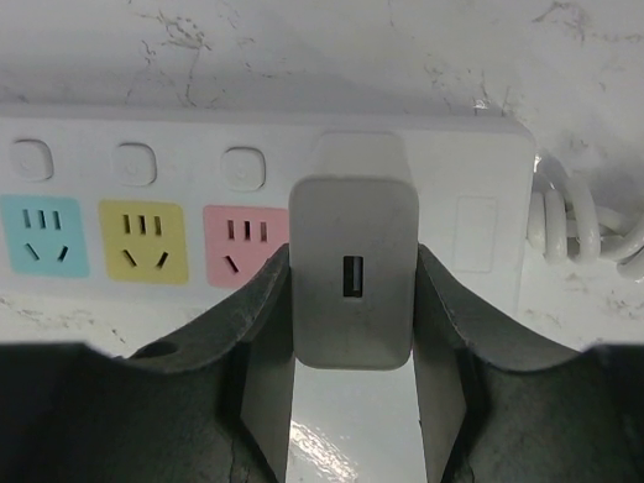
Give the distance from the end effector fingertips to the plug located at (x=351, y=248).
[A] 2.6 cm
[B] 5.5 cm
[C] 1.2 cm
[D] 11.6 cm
[A]
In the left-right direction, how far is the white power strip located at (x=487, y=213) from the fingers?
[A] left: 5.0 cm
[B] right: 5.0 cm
[B]
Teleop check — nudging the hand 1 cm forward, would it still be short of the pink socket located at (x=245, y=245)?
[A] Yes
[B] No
[A]
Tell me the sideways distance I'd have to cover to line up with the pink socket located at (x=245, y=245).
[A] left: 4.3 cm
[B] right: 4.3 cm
[A]
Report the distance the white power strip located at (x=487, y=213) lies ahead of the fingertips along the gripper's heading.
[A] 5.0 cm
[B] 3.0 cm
[B]
